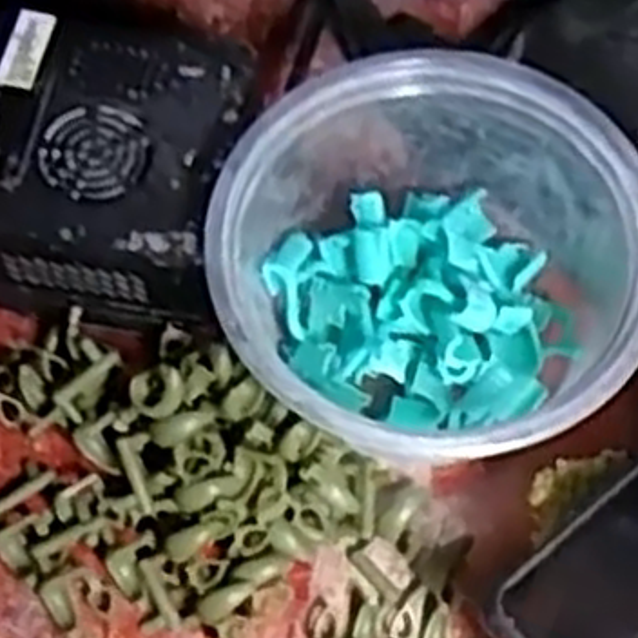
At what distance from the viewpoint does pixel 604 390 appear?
0.307 m

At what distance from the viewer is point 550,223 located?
0.370 m

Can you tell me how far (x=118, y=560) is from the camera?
33.9cm

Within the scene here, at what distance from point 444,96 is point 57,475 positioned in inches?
5.98

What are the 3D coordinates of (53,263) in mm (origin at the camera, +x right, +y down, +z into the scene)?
(-73, -15, 350)

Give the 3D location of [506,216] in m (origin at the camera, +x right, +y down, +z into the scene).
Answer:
(0.056, -0.030, 0.381)

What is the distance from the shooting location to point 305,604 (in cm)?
34.1

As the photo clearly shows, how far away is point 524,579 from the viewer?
0.292 m

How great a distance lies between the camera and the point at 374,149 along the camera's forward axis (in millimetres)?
414

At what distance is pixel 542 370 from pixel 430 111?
0.259 ft

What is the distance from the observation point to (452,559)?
33.6cm

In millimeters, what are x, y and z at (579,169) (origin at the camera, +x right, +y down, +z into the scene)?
(71, -40, 349)

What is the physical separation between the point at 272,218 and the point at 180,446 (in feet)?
0.227

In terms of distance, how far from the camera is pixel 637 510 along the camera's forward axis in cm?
29.7

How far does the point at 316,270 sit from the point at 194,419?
0.058 m

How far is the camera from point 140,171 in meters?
0.350
